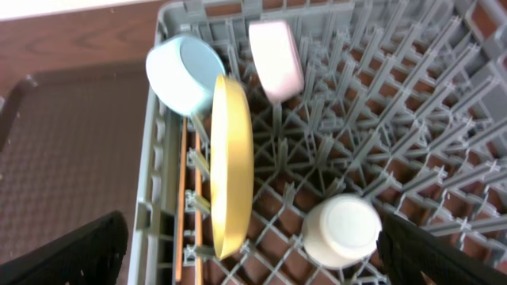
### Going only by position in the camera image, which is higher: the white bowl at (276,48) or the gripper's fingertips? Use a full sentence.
The white bowl at (276,48) is higher in the camera image.

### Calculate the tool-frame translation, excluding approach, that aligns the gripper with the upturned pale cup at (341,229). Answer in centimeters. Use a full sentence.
The sideways and vertical offset from the gripper's axis to the upturned pale cup at (341,229) is 8.4 cm right and 10.6 cm down.

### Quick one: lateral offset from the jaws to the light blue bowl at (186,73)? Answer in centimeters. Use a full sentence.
Centering the tool tip on the light blue bowl at (186,73) calls for a sideways translation of 8.4 cm left.

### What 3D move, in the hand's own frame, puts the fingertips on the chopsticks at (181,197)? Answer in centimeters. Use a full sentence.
The hand-frame displacement from the fingertips to the chopsticks at (181,197) is 9.9 cm left, 14.8 cm down and 22.0 cm forward.

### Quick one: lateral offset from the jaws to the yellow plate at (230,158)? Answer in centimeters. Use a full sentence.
Centering the tool tip on the yellow plate at (230,158) calls for a sideways translation of 1.5 cm left.

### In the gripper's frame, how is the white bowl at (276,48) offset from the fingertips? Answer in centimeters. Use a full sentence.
Measured from the fingertips in the gripper frame, the white bowl at (276,48) lies 2.9 cm right, 4.3 cm up and 27.0 cm forward.

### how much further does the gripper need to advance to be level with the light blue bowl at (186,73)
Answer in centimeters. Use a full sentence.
The axial distance from the jaws to the light blue bowl at (186,73) is 26.2 cm.

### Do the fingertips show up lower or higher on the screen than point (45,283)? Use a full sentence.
In the camera image, the fingertips appear higher than point (45,283).

